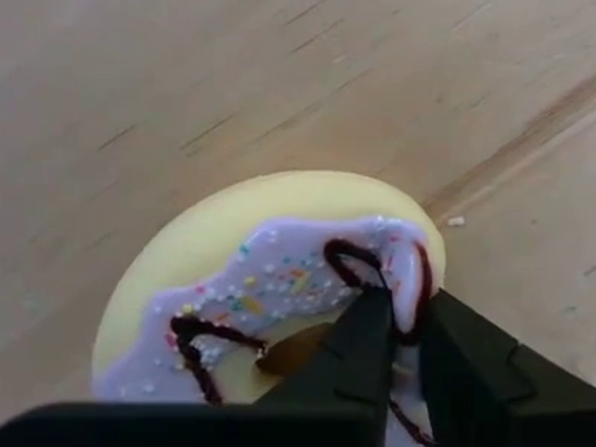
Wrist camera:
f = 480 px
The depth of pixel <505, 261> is 11 centimeters.
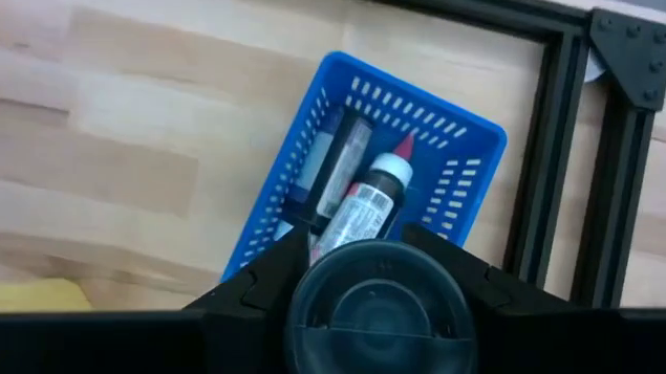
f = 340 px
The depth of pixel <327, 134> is 21 centimeters.
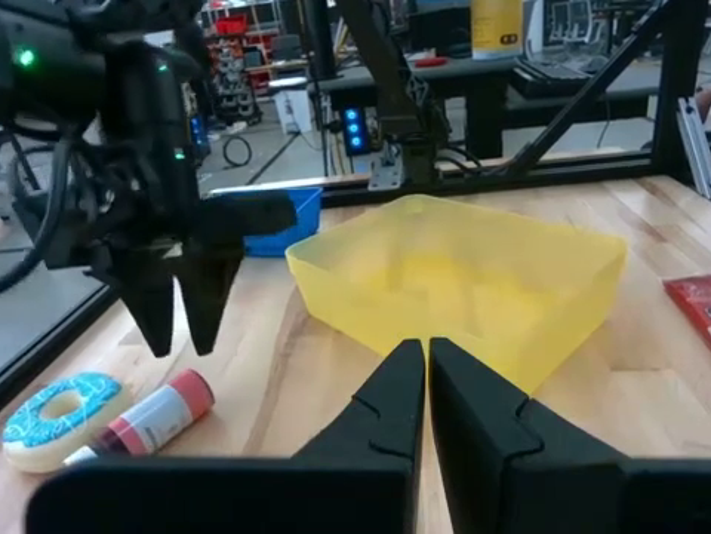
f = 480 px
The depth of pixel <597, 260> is 40 centimeters.
